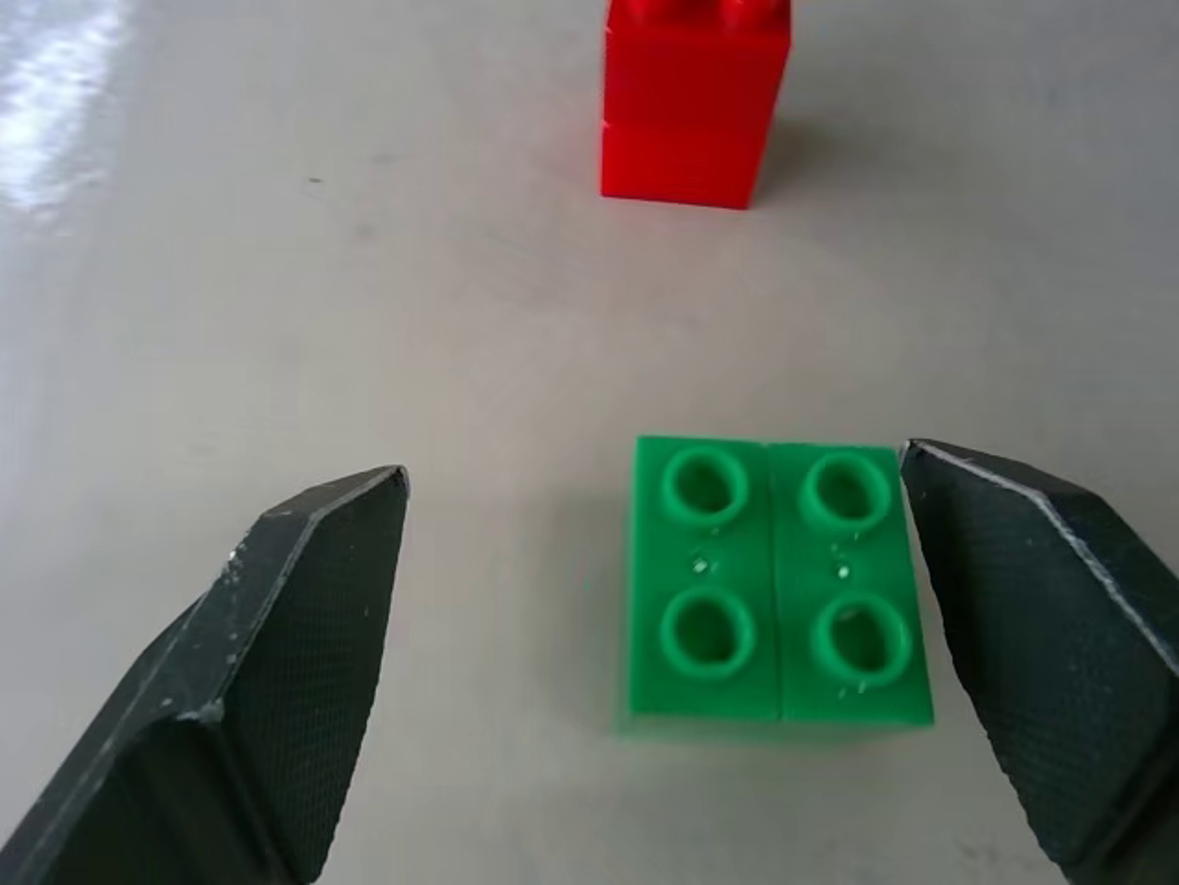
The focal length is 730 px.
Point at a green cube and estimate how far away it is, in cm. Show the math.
Pixel: (774, 603)
Edges: (629, 581), (914, 585)
Apparent size = √((914 − 629)² + (585 − 581)²) = 285 px
Actual size ≈ 3.3 cm
Distance = focal length × actual size / apparent size = 730 × 3.3 / 285 = 8.5 cm
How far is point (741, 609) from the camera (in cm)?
8.3
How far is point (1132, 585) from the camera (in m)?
0.062
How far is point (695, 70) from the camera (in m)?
0.123
